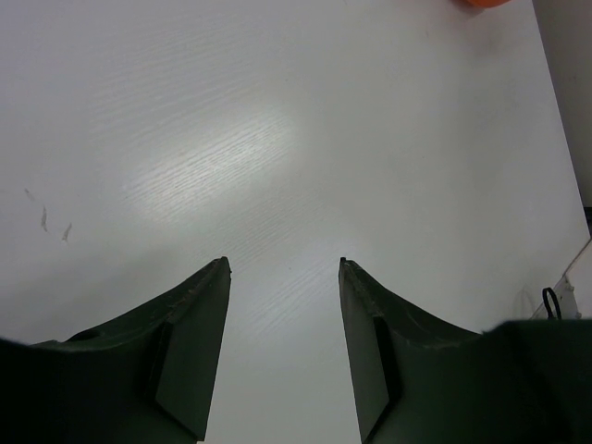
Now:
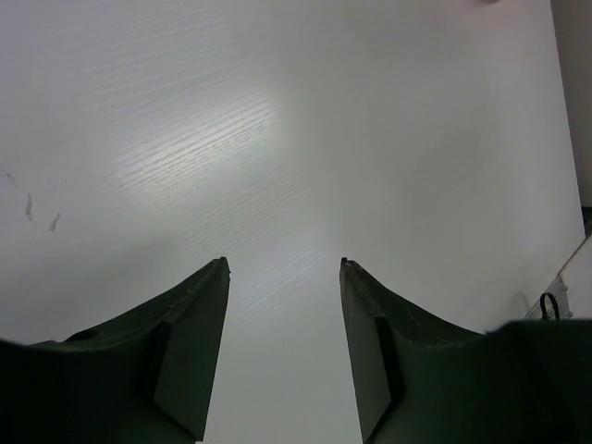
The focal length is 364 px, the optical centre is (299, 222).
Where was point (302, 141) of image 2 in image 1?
[294, 151]
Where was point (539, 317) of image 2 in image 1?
[543, 317]
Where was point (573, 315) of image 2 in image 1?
[582, 316]
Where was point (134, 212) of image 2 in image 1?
[138, 221]
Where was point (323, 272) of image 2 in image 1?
[320, 275]
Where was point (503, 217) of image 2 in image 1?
[501, 219]
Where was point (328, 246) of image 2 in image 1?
[324, 250]
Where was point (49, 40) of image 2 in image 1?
[60, 71]
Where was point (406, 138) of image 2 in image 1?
[396, 145]
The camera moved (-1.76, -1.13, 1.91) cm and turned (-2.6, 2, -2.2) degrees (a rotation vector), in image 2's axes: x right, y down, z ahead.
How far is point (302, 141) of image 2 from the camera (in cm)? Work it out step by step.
In image 1: (294, 151)
Lens distortion: small
With the camera's turn undone = (294, 151) rotated by (2.6, -2, 2.2) degrees = (284, 133)
Parallax in x = 284 - 302 = -18 px
Pixels from centre = 284 - 299 = -15 px
Depth = (focal length * move right - pixels from centre * move ahead) / parallax = (364 * (-1.76) - (-15) * 1.91) / (-18) = (-640.64 - (-28.65)) / (-18) = -611.99 / (-18) = 34.0 cm
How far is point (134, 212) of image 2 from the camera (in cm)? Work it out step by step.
In image 1: (138, 221)
Lens distortion: small
With the camera's turn undone = (138, 221) rotated by (2.6, -2, 2.2) degrees = (123, 198)
Parallax in y = 198 - 212 = -14 px
Pixels from centre = 198 - 222 = -24 px
Depth = (focal length * move down - pixels from centre * move ahead) / parallax = (364 * (-1.13) - (-24) * 1.91) / (-14) = (-411.32 - (-45.84)) / (-14) = -365.48 / (-14) = 26.1 cm
